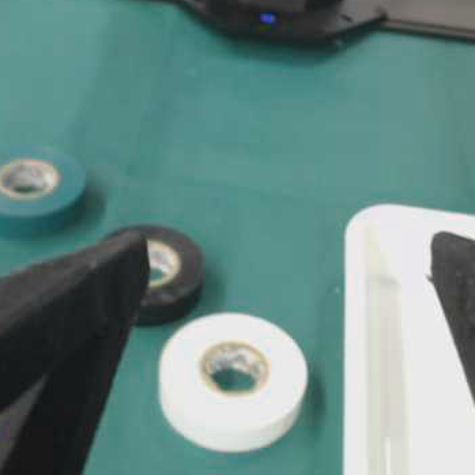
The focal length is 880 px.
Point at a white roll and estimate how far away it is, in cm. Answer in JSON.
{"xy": [227, 419], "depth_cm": 43.3}
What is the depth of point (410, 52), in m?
0.787
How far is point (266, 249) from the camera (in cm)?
55.7
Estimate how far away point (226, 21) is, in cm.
72.8
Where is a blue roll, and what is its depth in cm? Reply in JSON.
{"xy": [25, 193], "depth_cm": 54.1}
